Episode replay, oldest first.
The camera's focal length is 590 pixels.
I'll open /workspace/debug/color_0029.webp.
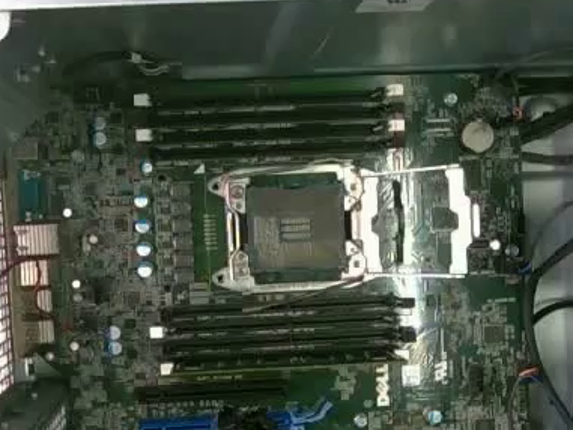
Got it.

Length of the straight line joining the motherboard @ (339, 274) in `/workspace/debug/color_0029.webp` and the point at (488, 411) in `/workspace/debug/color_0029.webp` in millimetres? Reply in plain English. The segment joining the motherboard @ (339, 274) in `/workspace/debug/color_0029.webp` and the point at (488, 411) in `/workspace/debug/color_0029.webp` has a length of 128 millimeters.
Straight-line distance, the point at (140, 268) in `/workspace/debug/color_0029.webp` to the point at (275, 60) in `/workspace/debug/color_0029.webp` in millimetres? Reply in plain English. The distance of the point at (140, 268) in `/workspace/debug/color_0029.webp` from the point at (275, 60) in `/workspace/debug/color_0029.webp` is about 141 millimeters.
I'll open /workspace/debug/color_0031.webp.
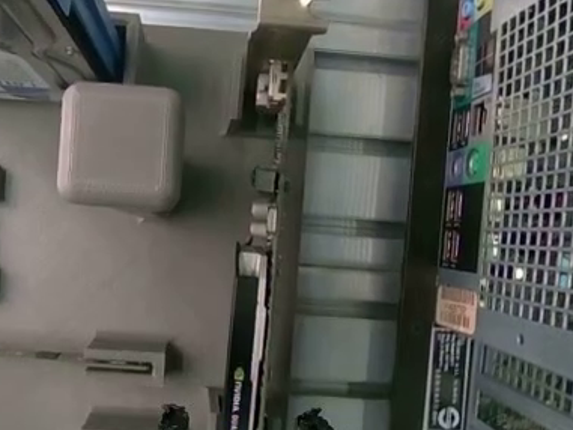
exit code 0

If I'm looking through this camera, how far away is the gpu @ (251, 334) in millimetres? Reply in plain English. The gpu @ (251, 334) is at a depth of 206 millimeters.
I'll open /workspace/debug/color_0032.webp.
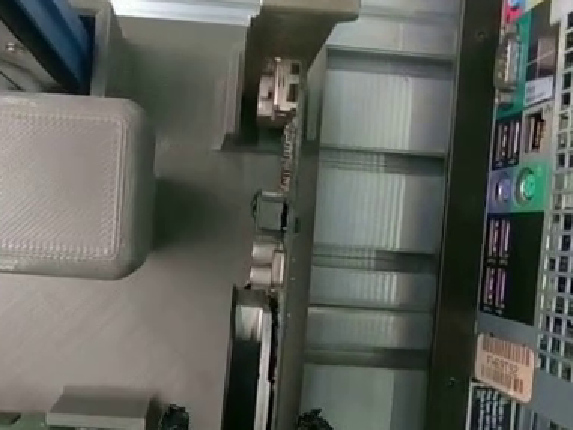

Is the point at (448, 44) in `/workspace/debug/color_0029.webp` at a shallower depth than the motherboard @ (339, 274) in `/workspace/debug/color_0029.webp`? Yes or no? Yes
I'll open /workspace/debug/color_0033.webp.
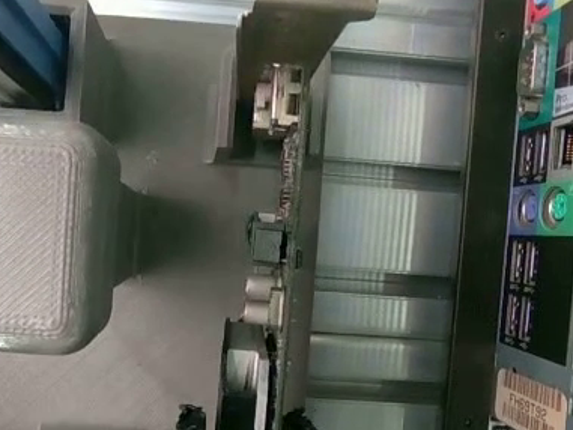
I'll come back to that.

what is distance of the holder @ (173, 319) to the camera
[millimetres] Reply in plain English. In this image, the depth of the holder @ (173, 319) is roughly 207 millimeters.
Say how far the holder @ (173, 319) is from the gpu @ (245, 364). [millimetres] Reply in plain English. A string stretched from the holder @ (173, 319) to the gpu @ (245, 364) would measure 75 millimeters.
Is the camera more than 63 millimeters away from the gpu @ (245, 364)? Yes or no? Yes
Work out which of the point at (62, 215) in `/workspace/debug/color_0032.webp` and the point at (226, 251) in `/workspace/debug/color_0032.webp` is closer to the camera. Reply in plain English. Of the point at (62, 215) in `/workspace/debug/color_0032.webp` and the point at (226, 251) in `/workspace/debug/color_0032.webp`, the camera is closer to the point at (62, 215) in `/workspace/debug/color_0032.webp`.
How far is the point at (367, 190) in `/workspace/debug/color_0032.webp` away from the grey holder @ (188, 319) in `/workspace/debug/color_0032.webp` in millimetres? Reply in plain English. In the real scene, the point at (367, 190) in `/workspace/debug/color_0032.webp` and the grey holder @ (188, 319) in `/workspace/debug/color_0032.webp` are separated by 89 millimeters, point to point.
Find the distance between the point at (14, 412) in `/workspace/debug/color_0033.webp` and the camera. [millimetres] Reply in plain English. The point at (14, 412) in `/workspace/debug/color_0033.webp` sits 197 millimeters from the camera.
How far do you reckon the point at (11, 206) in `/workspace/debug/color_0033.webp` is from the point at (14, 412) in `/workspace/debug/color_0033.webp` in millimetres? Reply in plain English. The estimated distance from the point at (14, 412) in `/workspace/debug/color_0033.webp` to the point at (11, 206) in `/workspace/debug/color_0033.webp` is 162 millimeters.
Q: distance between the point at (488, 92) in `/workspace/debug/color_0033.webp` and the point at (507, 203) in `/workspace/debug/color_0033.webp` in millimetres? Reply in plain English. Straight-line distance, the point at (488, 92) in `/workspace/debug/color_0033.webp` to the point at (507, 203) in `/workspace/debug/color_0033.webp`: 39 millimeters.
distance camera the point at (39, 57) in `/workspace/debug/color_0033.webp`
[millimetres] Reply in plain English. The depth of the point at (39, 57) in `/workspace/debug/color_0033.webp` is 152 millimeters.
